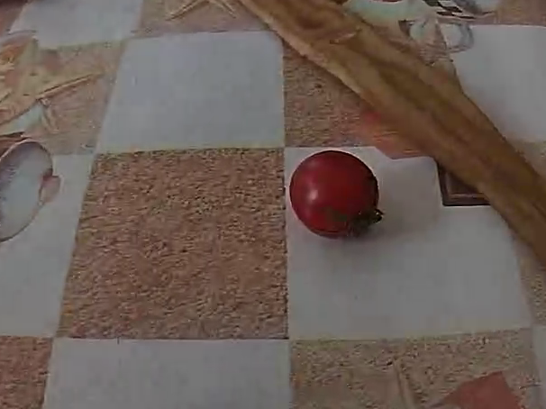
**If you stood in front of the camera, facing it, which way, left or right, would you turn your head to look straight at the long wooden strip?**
left

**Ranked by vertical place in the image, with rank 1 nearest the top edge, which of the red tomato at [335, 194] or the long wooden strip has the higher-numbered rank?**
the red tomato

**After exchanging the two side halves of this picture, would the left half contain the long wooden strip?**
yes

